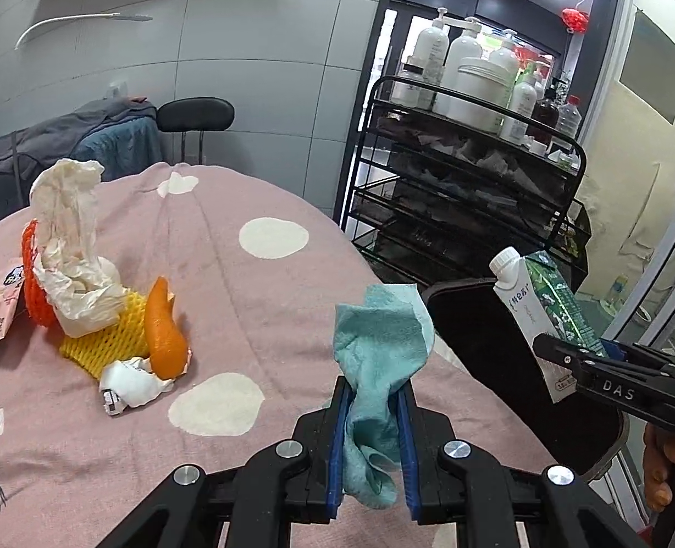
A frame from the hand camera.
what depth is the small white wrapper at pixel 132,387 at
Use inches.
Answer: I'd say 7.4 inches.
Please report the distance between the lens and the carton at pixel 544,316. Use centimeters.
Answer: Roughly 21.7 centimeters from the viewpoint.
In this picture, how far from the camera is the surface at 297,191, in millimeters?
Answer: Estimated at 1380 millimeters.
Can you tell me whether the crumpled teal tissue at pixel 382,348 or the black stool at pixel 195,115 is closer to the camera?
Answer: I'd say the crumpled teal tissue.
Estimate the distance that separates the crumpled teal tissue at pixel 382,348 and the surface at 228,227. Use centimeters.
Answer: Roughly 26.4 centimeters in a straight line.
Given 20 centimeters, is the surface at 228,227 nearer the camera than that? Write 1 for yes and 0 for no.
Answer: 0
